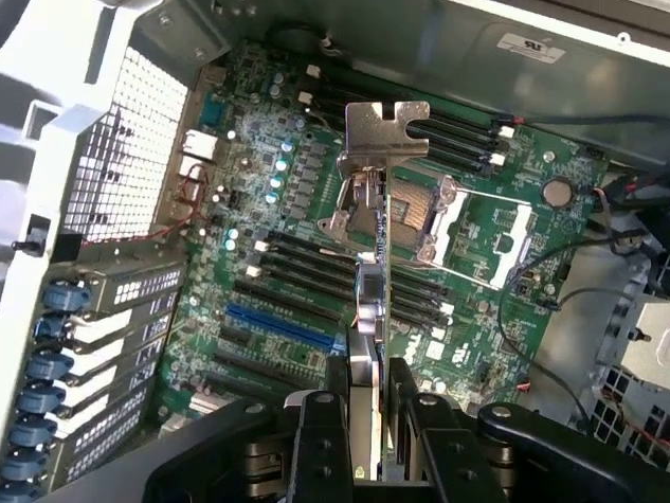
Figure out the depth difference between the spot at pixel (x=433, y=282) and the closer spot at pixel (x=472, y=47)
(Unit: inches) That's about 3.9in.
Measure the open processor socket at pixel (x=463, y=223) to the gpu at pixel (x=373, y=294), straight line. (Unit: inches) Looks like 7.6in.
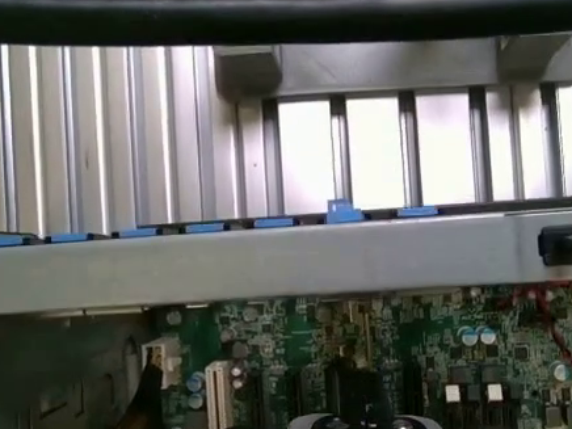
Measure the spot at pixel (x=211, y=263) to the spot at pixel (x=352, y=188), straight line. (Unit: inches) Looks like 7.0in.
